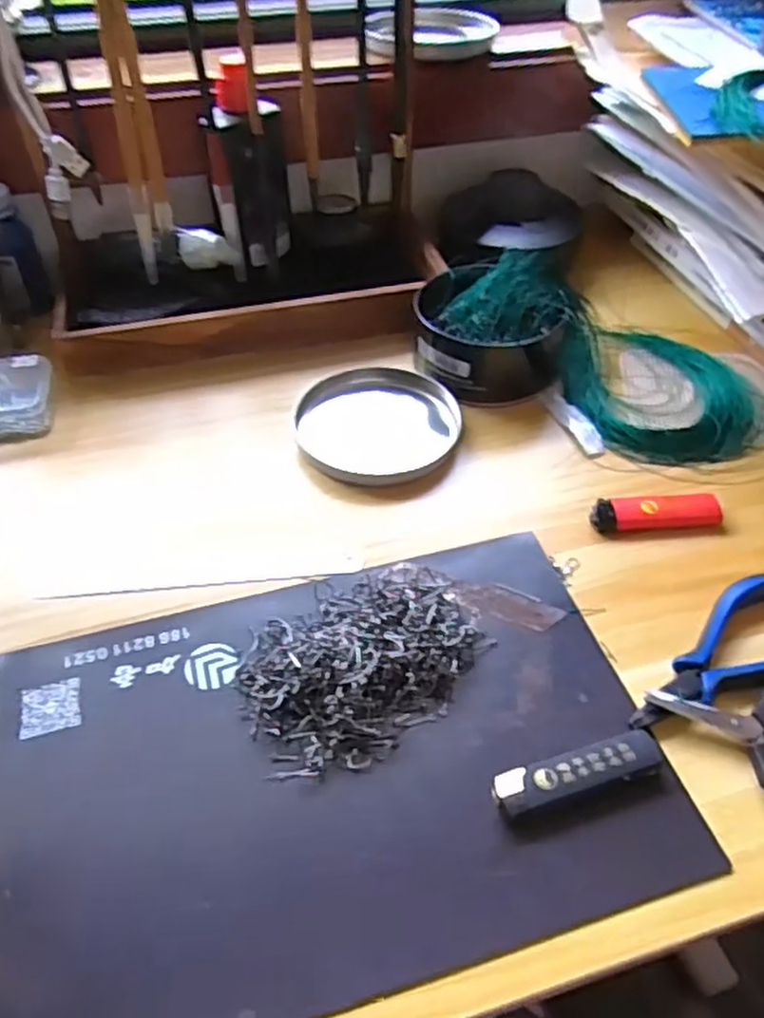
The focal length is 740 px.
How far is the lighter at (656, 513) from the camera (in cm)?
44.9
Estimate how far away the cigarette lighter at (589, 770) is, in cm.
33.5
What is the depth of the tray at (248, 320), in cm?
59.4
